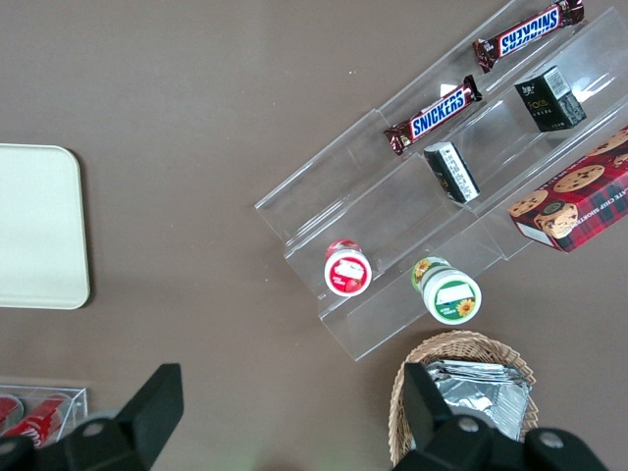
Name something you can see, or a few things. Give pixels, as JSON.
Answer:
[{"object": "cream tray", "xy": [38, 225]}]

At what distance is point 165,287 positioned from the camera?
2.052 feet

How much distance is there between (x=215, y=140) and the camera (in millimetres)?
578

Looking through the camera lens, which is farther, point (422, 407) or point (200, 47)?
point (200, 47)

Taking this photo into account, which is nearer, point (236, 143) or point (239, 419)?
point (236, 143)

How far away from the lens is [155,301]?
631 mm

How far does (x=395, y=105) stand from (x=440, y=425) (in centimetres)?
52.2

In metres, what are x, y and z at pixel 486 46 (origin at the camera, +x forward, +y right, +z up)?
(0.516, 0.219, 0.245)

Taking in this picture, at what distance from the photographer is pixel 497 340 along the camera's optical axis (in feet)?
2.10

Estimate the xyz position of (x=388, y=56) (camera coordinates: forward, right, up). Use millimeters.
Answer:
(556, 97, 251)

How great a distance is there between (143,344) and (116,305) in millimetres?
79

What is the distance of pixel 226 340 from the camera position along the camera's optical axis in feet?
2.11

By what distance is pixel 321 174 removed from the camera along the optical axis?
1.924 feet

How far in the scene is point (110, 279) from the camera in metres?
0.62

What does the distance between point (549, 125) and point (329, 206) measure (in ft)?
0.99

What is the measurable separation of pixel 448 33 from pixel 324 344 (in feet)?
1.66

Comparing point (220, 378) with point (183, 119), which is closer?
point (183, 119)

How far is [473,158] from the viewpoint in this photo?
0.58 m
